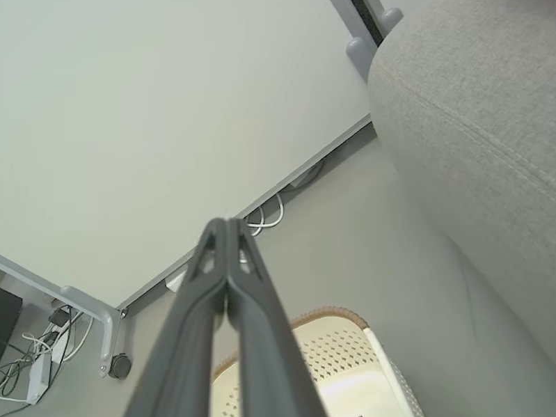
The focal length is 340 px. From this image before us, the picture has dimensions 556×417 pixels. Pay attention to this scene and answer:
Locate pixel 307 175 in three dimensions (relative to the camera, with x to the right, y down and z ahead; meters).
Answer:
(0.075, -0.088, 0.938)

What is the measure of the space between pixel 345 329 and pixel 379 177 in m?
0.41

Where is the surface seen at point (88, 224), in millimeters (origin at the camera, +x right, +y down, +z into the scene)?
(-475, 40, 798)

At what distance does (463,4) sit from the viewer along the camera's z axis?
0.33 metres

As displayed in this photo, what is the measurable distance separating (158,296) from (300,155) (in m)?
0.62

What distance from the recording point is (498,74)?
264 millimetres

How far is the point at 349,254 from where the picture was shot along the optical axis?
71.2cm

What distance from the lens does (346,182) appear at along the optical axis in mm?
836

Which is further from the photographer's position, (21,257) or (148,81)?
(21,257)

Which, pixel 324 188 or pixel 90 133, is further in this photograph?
pixel 324 188

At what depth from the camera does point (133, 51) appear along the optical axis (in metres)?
0.61

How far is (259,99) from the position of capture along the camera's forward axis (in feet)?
2.37

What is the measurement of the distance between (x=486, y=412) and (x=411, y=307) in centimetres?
16.9

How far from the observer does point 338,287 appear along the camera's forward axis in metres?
0.68

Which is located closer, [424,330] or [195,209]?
[424,330]

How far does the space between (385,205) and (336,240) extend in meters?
0.12

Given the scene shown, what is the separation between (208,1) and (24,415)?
148.6 cm

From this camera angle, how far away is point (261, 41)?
0.66 metres

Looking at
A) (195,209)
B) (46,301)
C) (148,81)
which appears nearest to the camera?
(148,81)

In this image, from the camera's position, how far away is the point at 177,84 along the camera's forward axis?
0.66 metres

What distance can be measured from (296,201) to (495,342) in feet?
1.72

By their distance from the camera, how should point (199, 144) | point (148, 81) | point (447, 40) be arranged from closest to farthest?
point (447, 40)
point (148, 81)
point (199, 144)

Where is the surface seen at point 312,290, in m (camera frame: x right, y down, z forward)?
(0.069, 0.168, 0.712)
